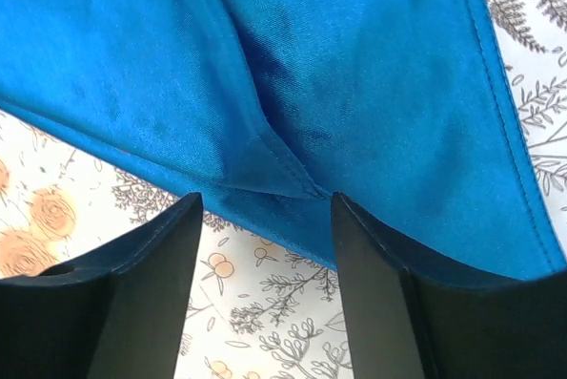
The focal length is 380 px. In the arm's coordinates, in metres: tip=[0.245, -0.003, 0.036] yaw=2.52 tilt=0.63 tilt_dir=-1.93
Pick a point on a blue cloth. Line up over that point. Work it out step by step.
Blue cloth: at (265, 68)
Where the gripper would land: (272, 188)
Gap right in the picture: about -0.004 m
Gap up in the picture: about 0.051 m
Picture right, in the arm's axes = (cos(yaw), sin(yaw)) = (cos(2.52), sin(2.52)) = (-0.813, 0.582)
Picture up, in the arm's axes = (-sin(yaw), cos(yaw)) = (-0.582, -0.813)
Move = gap right * picture right + gap up * picture up = -0.004 * (-0.813, 0.582) + 0.051 * (-0.582, -0.813) = (-0.026, -0.044) m
Target = tip + move = (0.245, -0.003) + (-0.026, -0.044) = (0.219, -0.047) m
Length of the move = sqrt((-0.026)^2 + (-0.044)^2) = 0.051 m
Already lined up (within 0.02 m)? 0.051 >= 0.02, so no
